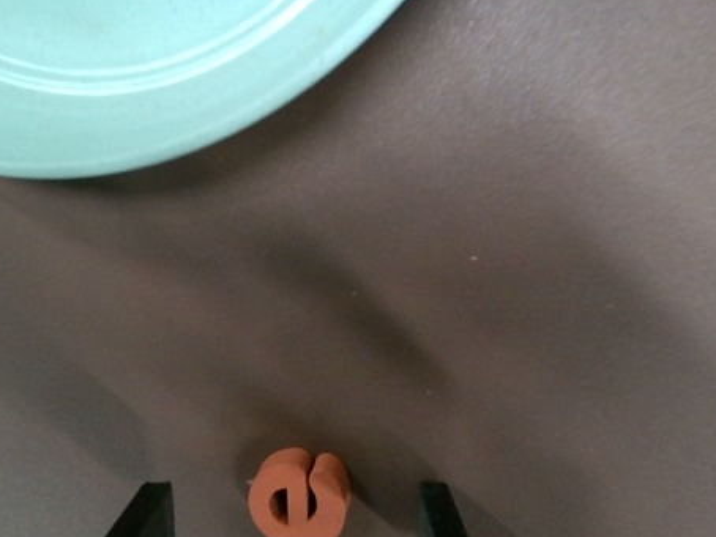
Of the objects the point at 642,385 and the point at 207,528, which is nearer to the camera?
the point at 642,385

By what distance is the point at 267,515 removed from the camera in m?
0.155

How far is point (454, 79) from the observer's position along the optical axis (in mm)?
131

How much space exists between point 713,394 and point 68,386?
0.528ft

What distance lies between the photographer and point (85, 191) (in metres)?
0.150

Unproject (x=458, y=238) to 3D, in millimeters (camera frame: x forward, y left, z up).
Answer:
(139, -22, 7)

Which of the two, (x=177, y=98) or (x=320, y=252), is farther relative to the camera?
(x=320, y=252)

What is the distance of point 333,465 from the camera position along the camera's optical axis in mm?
154

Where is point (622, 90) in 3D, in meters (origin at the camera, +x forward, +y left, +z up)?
(0.127, -0.054, 0.036)

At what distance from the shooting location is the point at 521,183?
134 millimetres

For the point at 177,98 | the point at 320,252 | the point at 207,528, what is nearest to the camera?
the point at 177,98

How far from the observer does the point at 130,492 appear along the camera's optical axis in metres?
0.168

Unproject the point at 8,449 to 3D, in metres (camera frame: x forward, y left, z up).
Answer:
(0.171, 0.102, -0.053)

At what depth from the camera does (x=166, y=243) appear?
149 millimetres

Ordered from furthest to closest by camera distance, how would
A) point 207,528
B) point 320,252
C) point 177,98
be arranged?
point 207,528, point 320,252, point 177,98

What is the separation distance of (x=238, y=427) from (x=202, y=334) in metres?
0.027

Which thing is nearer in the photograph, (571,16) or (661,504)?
(571,16)

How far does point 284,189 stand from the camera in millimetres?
142

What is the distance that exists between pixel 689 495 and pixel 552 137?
0.090 metres

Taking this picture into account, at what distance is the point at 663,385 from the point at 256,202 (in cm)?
10.2

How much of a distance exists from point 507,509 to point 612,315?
55 millimetres

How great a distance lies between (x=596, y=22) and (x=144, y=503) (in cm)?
14.4

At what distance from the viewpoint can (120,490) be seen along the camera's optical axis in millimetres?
169
